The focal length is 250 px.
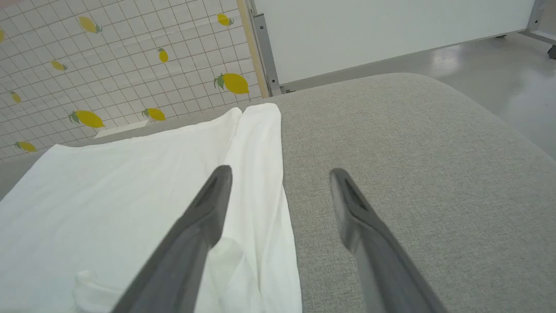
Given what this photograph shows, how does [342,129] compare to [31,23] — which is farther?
[31,23]

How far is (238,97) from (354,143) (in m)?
0.735

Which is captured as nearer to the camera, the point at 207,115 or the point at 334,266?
the point at 334,266

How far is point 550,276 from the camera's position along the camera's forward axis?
0.171 m

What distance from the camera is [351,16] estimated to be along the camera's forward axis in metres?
0.988

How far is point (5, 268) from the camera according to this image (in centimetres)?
24.9

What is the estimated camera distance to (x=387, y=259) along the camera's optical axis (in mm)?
71

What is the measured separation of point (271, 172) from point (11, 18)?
3.401ft

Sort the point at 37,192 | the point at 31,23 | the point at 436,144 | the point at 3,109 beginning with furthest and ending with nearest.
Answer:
1. the point at 3,109
2. the point at 31,23
3. the point at 37,192
4. the point at 436,144

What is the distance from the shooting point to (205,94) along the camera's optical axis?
3.112 feet

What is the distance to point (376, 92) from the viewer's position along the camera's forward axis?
0.399 m

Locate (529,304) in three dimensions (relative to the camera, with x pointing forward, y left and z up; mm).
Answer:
(160, -162, -95)

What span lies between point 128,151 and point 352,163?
326 millimetres

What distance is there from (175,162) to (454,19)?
1.244 meters

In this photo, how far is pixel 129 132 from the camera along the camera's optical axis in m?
0.477

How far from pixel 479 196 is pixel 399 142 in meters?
0.095

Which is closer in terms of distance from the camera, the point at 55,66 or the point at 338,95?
the point at 338,95

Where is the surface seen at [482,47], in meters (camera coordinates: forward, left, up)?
(1.187, -0.972, 0.519)

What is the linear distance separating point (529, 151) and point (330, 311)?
0.887ft

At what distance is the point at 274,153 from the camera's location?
307 mm

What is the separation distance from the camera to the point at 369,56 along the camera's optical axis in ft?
3.603

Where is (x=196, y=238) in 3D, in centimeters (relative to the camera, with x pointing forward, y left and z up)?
(7.4, 2.4, -2.4)

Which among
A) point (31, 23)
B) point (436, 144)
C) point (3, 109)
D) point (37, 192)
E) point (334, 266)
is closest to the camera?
point (334, 266)
